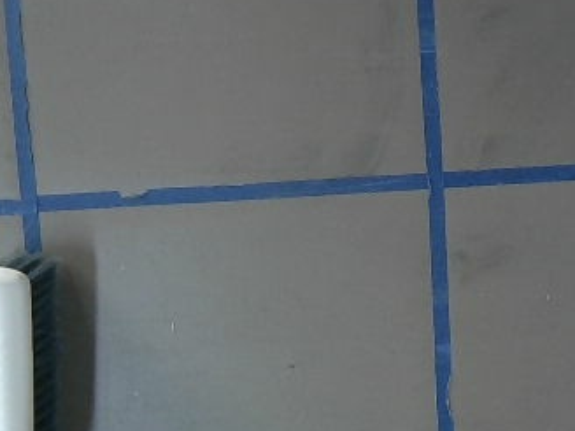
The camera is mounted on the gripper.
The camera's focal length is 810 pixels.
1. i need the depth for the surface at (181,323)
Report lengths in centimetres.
Roughly 50.1 cm from the viewpoint.
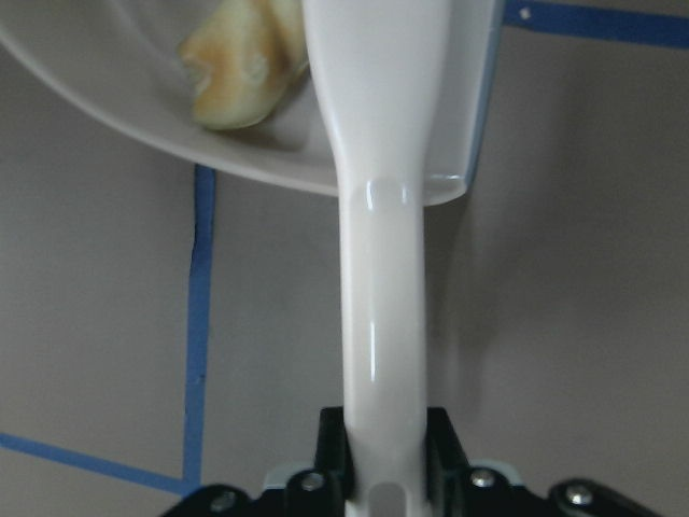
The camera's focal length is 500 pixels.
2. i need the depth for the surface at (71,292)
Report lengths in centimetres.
Roughly 23.4 cm from the viewpoint.
